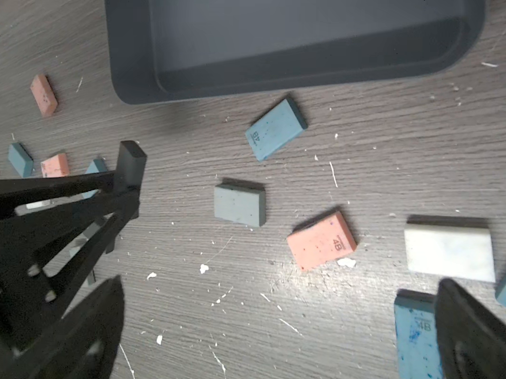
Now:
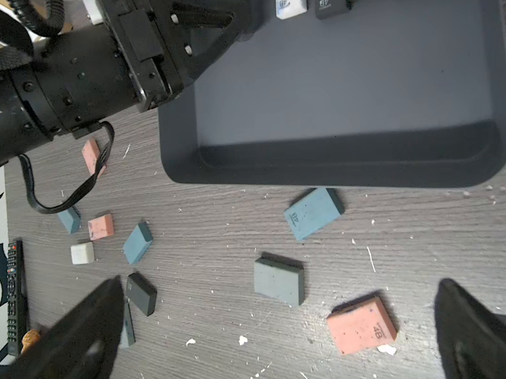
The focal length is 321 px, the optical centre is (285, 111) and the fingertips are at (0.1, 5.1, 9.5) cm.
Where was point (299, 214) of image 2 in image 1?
[260, 132]
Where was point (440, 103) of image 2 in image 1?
out of view
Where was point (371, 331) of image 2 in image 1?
[331, 244]
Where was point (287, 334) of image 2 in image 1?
[248, 258]
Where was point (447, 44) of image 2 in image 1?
out of view
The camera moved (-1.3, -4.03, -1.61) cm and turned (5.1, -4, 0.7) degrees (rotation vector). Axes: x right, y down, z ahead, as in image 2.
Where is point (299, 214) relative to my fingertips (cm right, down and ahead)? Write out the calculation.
Same point in image 1: (260, 132)
Lens distortion: small, but non-square pixels can throw off triangulation
Estimated depth ≈ 25.5 cm
Right of the camera ≈ 1.1 cm
Down from the camera ≈ 7.7 cm
From the fingertips = (right, down, depth) − fingertips = (1.1, 7.7, 25.5) − (0.1, 5.1, 9.5) = (1.0, 2.6, 16.0) cm
Would closing now pinch that exact spot? no
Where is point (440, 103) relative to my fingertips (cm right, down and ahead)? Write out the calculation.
Same point in image 1: out of view, so can't triangulate
Estimated depth ≈ 20.5 cm
Right of the camera = (x − centre x) × depth / focal length = (440 − 285) × 20.5 / 321 = 9.9 cm
Down from the camera = (y − centre y) × depth / focal length = (103 − 111) × 20.5 / 321 = -0.5 cm
From the fingertips = (right, down, depth) − fingertips = (9.9, -0.5, 20.5) − (0.1, 5.1, 9.5) = (9.8, -5.6, 11.0) cm
Would closing now pinch that exact spot? no
